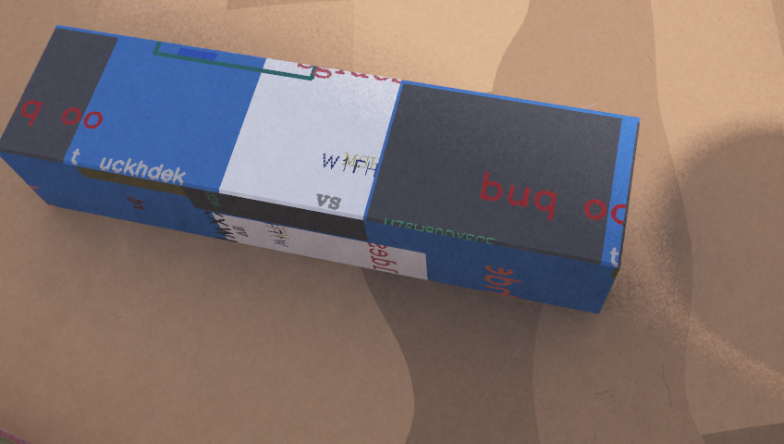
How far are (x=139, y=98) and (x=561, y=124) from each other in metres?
0.123

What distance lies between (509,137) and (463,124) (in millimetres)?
13

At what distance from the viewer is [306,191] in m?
0.230

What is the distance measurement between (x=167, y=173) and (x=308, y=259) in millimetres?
52

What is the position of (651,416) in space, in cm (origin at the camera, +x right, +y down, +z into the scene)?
(7.2, 5.4, 23.5)

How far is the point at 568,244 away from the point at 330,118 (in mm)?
76

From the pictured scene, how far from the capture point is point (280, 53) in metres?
0.297

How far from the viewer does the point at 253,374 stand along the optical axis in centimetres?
24.8

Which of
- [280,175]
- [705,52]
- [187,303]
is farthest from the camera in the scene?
[705,52]

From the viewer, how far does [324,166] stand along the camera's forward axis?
234 millimetres

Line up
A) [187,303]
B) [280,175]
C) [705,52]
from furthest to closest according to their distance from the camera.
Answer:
[705,52], [187,303], [280,175]

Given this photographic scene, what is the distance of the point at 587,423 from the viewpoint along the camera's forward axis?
235 mm

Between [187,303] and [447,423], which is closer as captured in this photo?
[447,423]

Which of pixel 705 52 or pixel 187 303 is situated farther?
pixel 705 52

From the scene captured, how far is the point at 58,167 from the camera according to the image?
245mm

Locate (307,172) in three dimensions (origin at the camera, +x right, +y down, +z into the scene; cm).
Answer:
(-2.3, -1.4, 23.3)

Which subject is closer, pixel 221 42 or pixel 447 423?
pixel 447 423

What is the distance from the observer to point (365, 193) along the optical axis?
9.01 inches

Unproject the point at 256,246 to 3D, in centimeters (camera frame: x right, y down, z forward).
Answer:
(-4.3, 0.8, 26.6)

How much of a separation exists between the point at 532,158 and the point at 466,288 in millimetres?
47

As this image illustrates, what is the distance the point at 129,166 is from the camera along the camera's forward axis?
238 mm

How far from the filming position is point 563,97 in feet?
0.923
